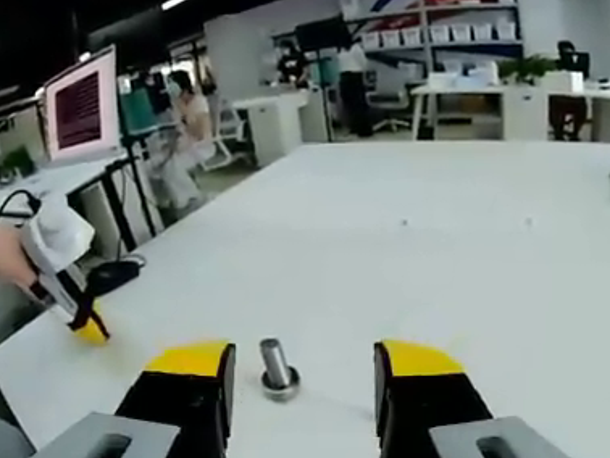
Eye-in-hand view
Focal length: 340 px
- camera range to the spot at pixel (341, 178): 0.86m
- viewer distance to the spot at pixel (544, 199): 0.56m
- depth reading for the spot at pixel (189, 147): 2.54m
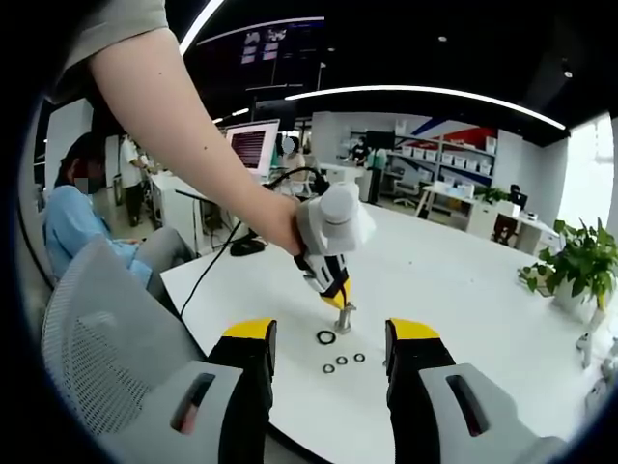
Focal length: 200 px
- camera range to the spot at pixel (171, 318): 0.27m
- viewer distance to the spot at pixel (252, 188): 0.22m
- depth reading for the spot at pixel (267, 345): 0.08m
